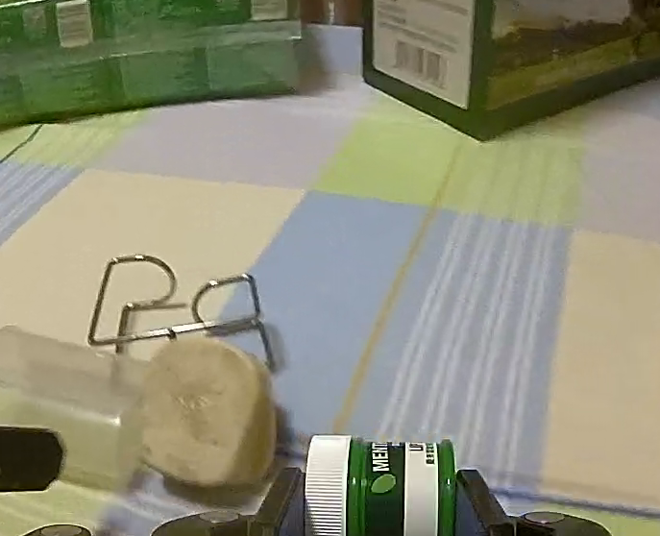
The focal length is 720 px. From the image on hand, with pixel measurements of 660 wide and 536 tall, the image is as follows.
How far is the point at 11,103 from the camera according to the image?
1.553ft

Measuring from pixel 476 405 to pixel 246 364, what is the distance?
0.307ft

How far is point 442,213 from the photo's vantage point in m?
0.38

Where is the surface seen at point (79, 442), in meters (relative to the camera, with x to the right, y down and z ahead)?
(-0.091, 0.061, 0.242)

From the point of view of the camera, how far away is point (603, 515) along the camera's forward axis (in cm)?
22.7

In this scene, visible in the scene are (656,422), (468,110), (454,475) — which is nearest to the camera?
(454,475)

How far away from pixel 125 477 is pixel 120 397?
30mm

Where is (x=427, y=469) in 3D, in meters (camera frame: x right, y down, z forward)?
(0.019, 0.039, 0.135)

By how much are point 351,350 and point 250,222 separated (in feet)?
0.36

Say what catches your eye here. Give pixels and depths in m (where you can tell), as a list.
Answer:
- small green jar (381, 501): 0.132 m
- checked tabletop (477, 266): 0.344 m
- film-wrapped green carton pack (117, 21)

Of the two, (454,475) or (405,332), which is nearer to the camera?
(454,475)

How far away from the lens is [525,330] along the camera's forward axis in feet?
1.00

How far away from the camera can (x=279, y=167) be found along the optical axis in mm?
426

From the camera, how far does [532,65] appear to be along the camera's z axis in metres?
0.44

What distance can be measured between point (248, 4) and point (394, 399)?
305 millimetres

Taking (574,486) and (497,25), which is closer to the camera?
(574,486)

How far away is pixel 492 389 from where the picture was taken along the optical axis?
10.95 inches

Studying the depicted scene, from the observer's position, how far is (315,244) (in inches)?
14.25
